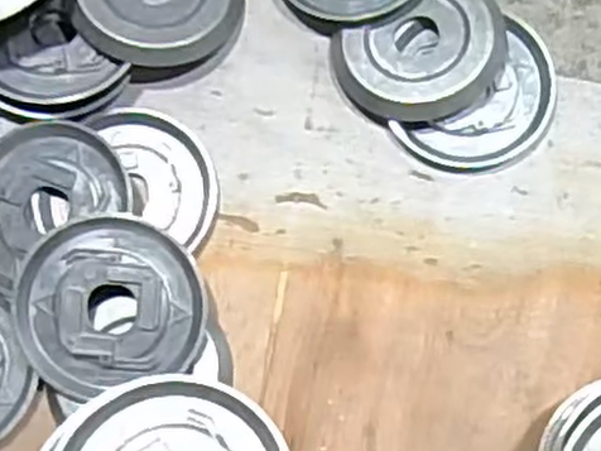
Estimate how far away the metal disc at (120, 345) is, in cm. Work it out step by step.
Endpoints: (12, 305), (210, 305)
True span ≈ 9.0 cm
Span in pixels = 210 - 12 = 198 px
Focal length ≈ 880 px
Depth = focal length * true span / span in pixels = 880 * 9.0 / 198 = 40.0 cm
